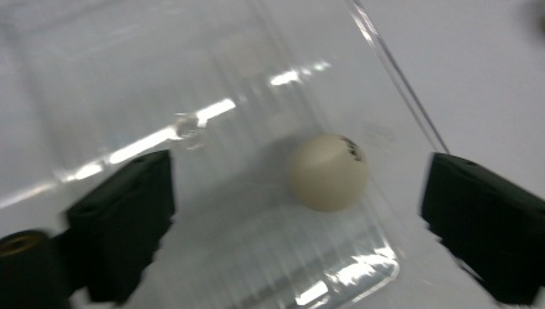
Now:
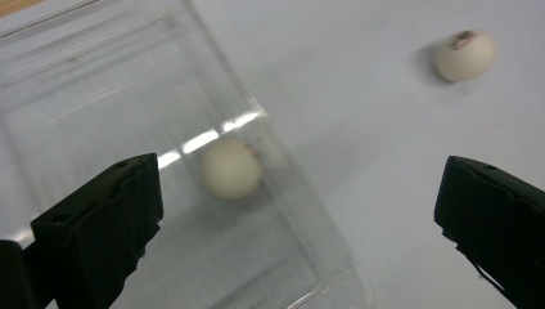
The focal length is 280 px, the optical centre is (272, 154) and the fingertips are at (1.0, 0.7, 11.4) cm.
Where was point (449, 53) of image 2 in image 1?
out of view
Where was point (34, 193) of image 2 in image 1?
[54, 137]
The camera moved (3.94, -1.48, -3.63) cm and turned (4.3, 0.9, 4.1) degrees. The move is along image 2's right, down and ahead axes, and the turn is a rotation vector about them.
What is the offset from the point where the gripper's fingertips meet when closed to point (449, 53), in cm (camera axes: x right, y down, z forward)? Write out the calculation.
In image 1: out of view, so can't triangulate
Depth by eye ≈ 21.7 cm
Right of the camera ≈ 13.9 cm
Down from the camera ≈ -8.0 cm
From the fingertips = (right, down, depth) - fingertips = (13.9, -8.0, 21.7) - (1.0, 0.7, 11.4) = (12.9, -8.7, 10.3) cm
Would the fingertips close on that exact spot? no
